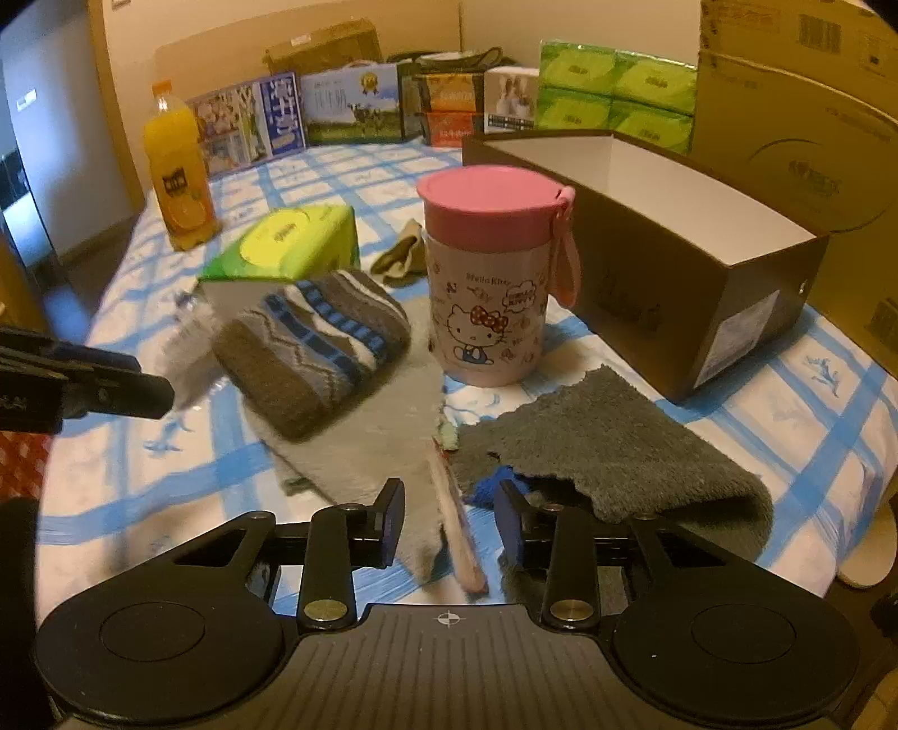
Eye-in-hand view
I'm curious how wide the pink-lidded jar is. Give it in inches. Round it. Return JSON.
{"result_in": 4}
Give the depth of the pink-lidded jar relative to the camera. Give it in inches. Round it. Return JSON.
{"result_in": 9}
From the camera, how far is the orange juice bottle, in inches? Round it. Return JSON.
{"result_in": 17}
